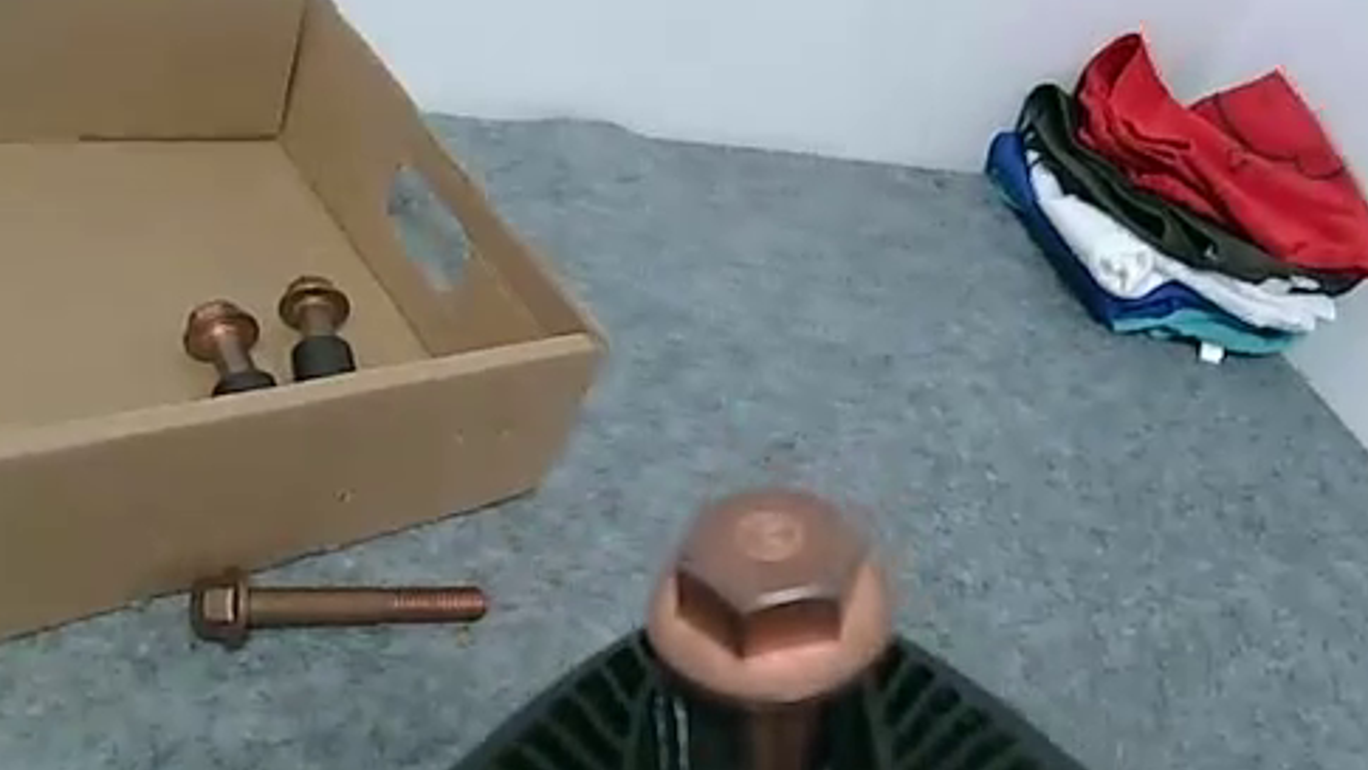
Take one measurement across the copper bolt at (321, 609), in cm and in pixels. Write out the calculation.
True size ≈ 7.5 cm
Endpoints: (190, 609), (486, 609)
Apparent size = 486 − 190 = 296 px
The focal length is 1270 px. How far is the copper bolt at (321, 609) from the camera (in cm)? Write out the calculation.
Depth = focal length × true size / apparent size = 1270 × 7.5 / 296 = 32.2 cm
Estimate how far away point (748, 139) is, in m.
0.646
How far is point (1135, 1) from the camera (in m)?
0.720
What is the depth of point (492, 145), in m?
0.538
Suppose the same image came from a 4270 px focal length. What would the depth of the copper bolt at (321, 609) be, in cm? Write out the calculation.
Depth = focal length × true size / apparent size = 4270 × 7.5 / 296 = 108.2 cm
